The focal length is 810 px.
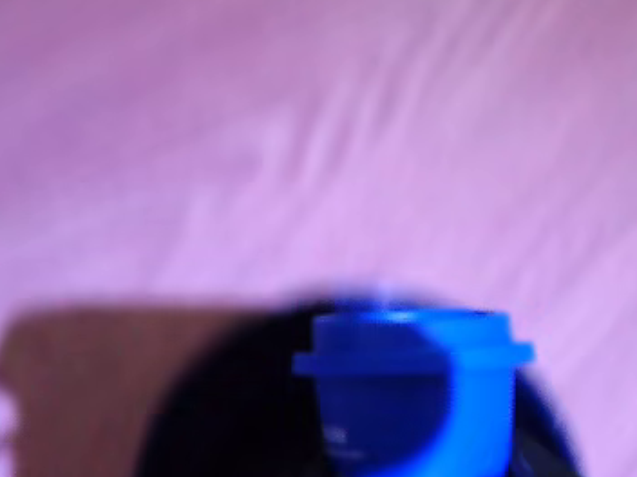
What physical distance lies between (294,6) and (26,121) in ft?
0.349

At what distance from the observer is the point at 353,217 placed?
0.278 m

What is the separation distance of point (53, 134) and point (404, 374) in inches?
8.39

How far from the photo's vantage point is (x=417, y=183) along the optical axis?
0.286 m

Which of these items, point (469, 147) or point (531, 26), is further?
point (531, 26)

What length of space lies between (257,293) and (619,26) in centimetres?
18.7

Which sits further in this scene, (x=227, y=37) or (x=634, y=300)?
(x=227, y=37)

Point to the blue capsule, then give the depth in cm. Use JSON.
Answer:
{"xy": [417, 468], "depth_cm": 10.3}

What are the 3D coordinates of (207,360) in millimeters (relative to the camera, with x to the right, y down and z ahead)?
(-21, 23, 153)

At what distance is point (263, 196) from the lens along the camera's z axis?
10.98 inches

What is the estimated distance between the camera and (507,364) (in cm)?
10.5

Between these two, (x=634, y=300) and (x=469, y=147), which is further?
(x=469, y=147)

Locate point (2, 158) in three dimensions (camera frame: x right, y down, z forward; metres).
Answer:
(-0.102, -0.026, 0.278)

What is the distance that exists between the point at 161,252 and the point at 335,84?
0.091 metres

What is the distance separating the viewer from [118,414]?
242mm

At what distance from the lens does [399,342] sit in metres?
0.103

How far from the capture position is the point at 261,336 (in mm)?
159

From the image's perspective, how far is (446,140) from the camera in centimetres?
29.6
